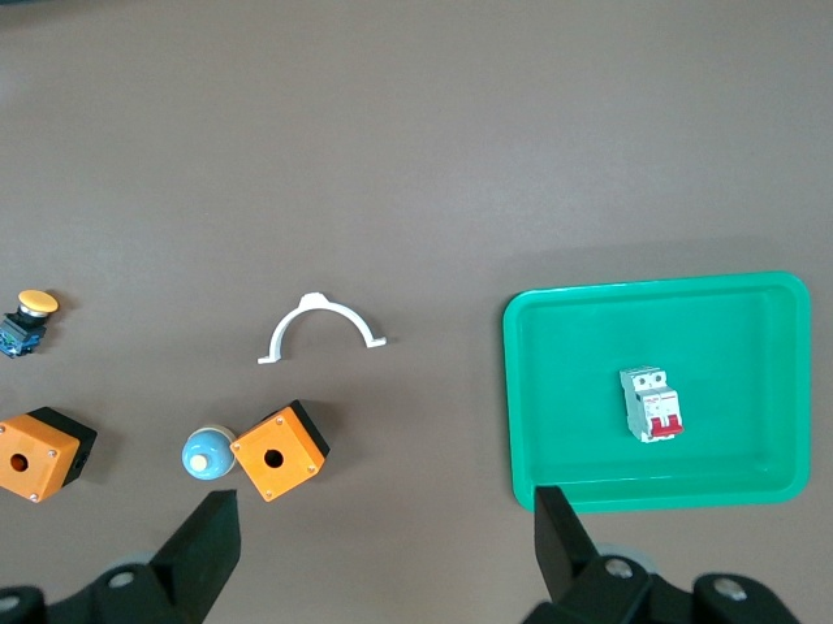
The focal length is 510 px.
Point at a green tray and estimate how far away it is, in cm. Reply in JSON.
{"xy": [726, 337], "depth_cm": 57.5}
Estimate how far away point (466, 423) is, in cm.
60.2
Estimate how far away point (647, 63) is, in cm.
54.5
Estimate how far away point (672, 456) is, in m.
0.594
